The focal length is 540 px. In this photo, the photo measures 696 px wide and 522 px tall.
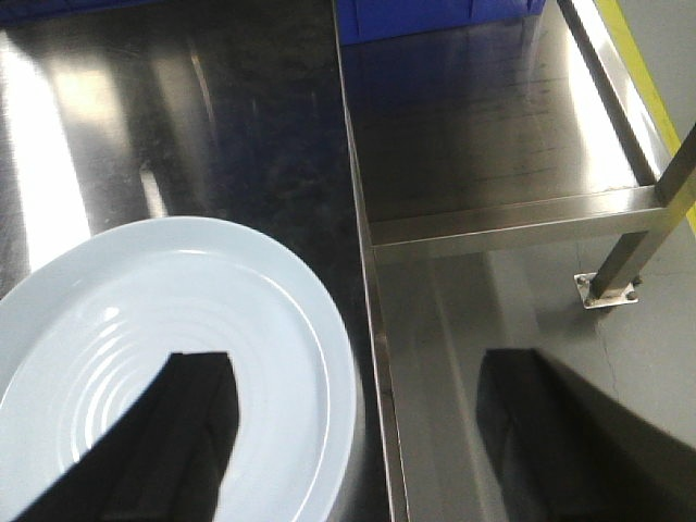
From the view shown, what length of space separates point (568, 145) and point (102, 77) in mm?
656

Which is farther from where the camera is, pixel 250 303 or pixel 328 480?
pixel 250 303

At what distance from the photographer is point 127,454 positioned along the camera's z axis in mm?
83

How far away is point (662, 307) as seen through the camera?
105.9cm

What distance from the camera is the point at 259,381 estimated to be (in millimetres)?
244

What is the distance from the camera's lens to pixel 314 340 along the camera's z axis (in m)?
0.241

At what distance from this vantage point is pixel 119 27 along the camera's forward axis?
39.0cm

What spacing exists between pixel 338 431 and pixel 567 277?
1.008 meters

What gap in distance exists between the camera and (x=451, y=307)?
1118 millimetres

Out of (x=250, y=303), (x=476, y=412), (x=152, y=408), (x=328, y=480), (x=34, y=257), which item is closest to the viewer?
(x=152, y=408)

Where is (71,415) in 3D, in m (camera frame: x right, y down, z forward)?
(-0.124, 0.077, 0.245)

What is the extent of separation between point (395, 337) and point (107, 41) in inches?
32.80

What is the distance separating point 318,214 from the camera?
0.940 ft

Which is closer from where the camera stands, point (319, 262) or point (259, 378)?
point (259, 378)

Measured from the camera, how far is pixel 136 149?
0.329 metres

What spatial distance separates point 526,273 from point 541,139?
0.395m

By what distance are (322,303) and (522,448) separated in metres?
0.158

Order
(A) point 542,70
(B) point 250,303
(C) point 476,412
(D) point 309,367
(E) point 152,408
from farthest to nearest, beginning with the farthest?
1. (A) point 542,70
2. (B) point 250,303
3. (D) point 309,367
4. (C) point 476,412
5. (E) point 152,408

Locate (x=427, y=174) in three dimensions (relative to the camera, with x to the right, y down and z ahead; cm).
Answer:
(11.9, -10.3, 80.9)

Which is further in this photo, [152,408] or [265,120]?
[265,120]

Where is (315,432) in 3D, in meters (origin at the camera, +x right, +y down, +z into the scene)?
(-0.013, 0.078, 0.224)

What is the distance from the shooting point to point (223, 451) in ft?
0.334

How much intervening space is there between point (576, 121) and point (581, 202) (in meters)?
0.163
